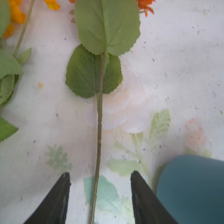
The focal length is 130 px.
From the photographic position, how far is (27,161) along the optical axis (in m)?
0.124

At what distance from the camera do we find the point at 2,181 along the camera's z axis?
4.51 inches

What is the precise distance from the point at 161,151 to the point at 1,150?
7.51 inches

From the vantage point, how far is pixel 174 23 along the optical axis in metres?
0.242

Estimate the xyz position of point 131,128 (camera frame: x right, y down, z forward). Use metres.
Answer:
(0.025, 0.021, 0.172)

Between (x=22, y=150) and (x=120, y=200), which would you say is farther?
(x=120, y=200)

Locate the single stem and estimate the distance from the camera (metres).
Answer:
(99,124), 0.157 metres

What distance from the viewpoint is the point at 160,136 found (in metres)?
0.185

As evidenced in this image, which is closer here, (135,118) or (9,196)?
(9,196)

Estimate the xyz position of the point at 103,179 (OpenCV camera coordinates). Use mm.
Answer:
(-11, 73, 148)

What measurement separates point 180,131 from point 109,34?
0.530 ft

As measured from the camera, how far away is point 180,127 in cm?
20.1

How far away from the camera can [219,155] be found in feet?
0.711

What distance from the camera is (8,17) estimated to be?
0.116m

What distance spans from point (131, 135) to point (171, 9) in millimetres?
242

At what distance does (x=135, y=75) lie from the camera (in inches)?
7.49

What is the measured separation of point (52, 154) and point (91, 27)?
0.461 feet

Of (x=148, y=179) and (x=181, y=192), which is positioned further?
(x=148, y=179)
